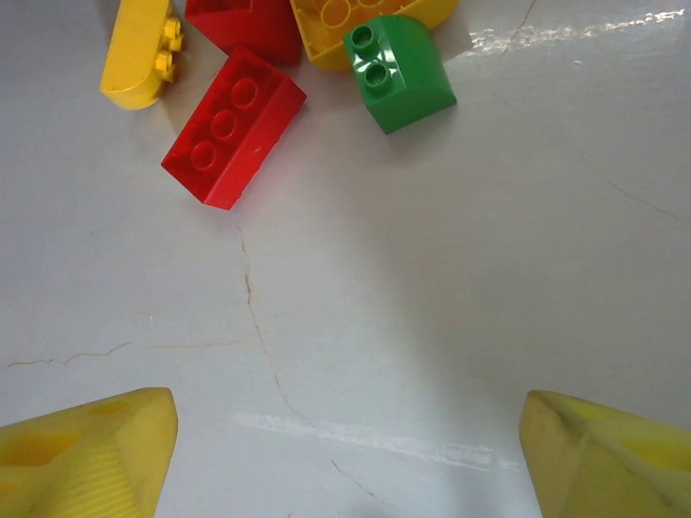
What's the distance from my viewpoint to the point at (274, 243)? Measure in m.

Looks like 0.193 metres.

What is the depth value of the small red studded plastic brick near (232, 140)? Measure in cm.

Roughly 18.0 centimetres from the viewpoint.

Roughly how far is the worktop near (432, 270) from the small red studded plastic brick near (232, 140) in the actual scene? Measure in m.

approx 0.099 metres

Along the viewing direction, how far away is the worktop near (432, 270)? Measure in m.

I'd estimate 0.168 metres.

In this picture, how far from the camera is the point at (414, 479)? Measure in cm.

That's 16.6 centimetres.

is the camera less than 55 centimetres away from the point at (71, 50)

yes

